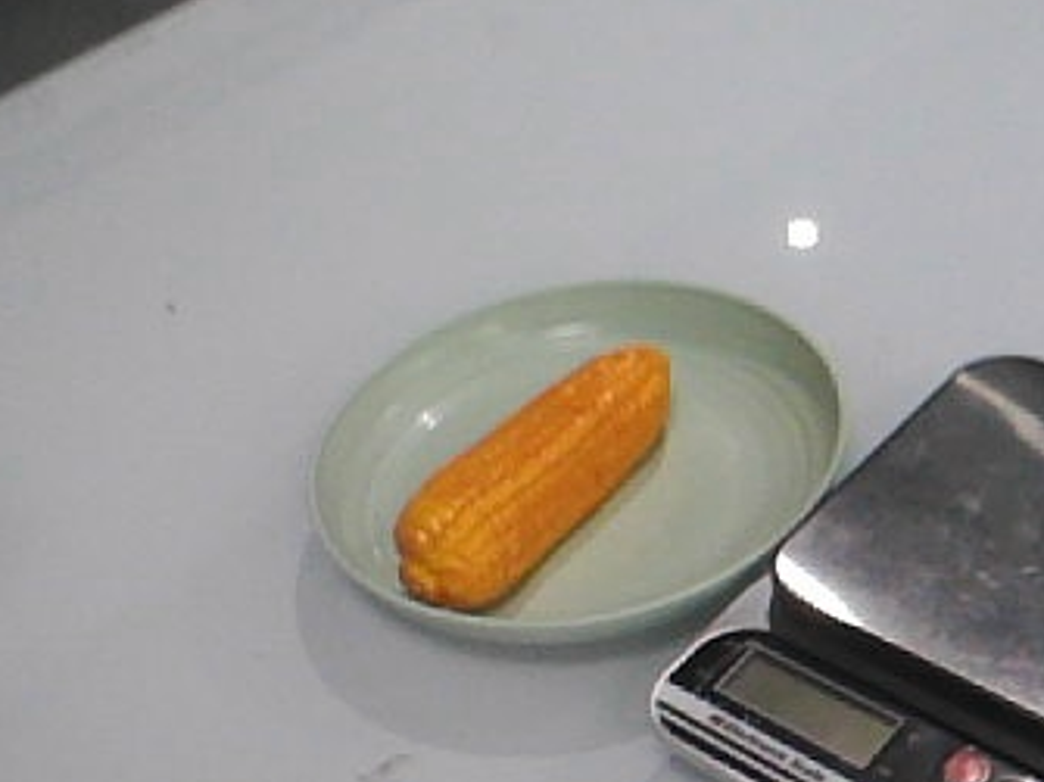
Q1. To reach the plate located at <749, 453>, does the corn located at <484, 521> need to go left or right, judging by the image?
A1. right

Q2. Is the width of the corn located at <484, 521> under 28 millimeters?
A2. No

